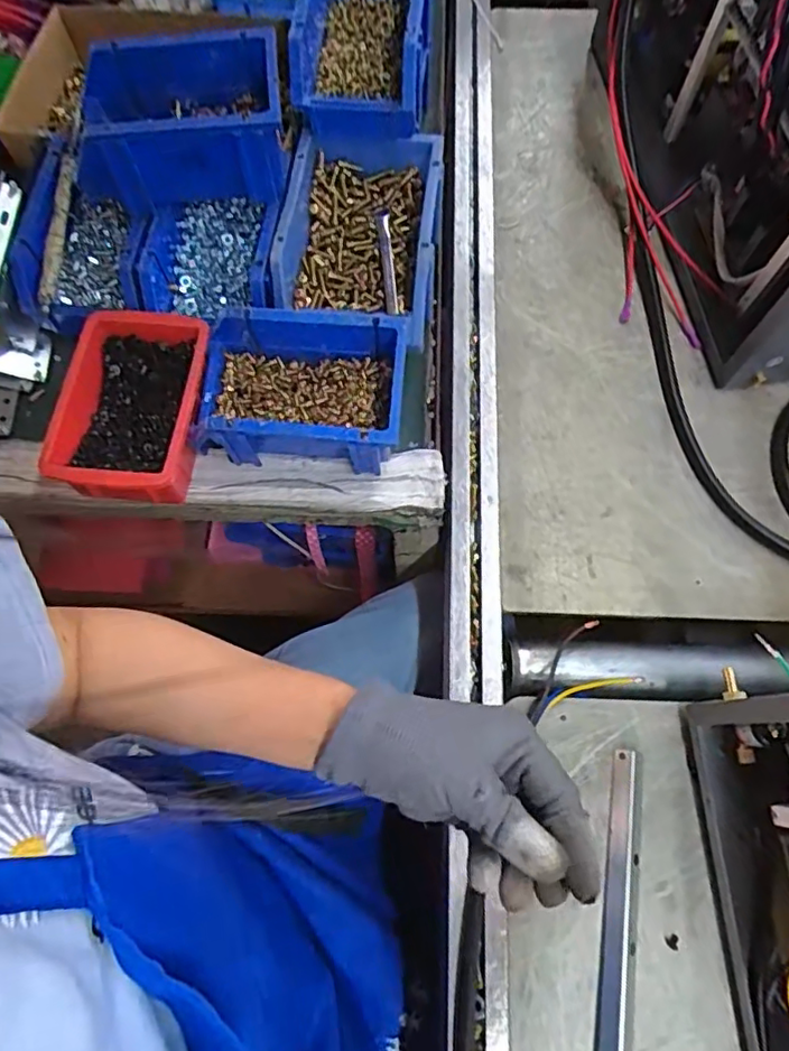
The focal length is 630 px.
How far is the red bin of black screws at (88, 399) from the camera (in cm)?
49.2
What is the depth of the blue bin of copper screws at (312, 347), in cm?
48.5
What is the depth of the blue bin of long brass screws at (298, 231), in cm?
52.0
